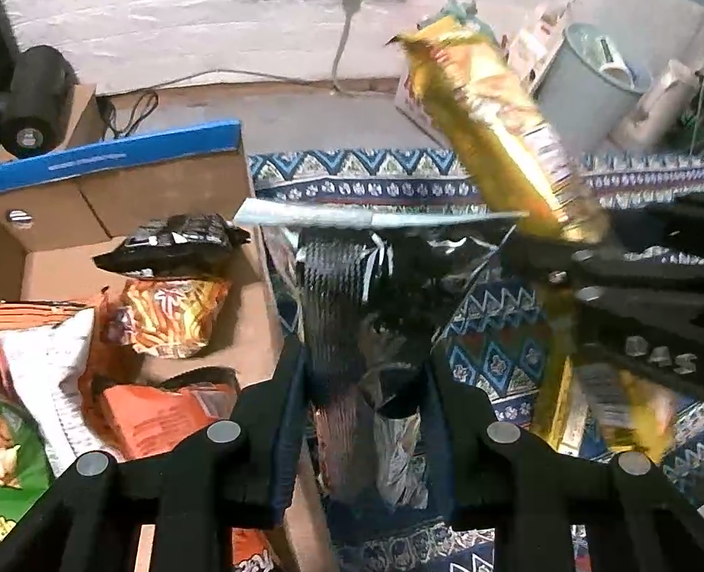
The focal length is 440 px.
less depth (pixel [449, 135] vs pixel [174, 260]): pixel [449, 135]
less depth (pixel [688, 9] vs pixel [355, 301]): pixel [355, 301]
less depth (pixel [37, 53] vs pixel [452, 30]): pixel [452, 30]
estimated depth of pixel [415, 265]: 8.2 centimeters
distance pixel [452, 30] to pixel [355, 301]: 14.9 centimeters
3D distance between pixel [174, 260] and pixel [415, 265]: 21.5 centimeters
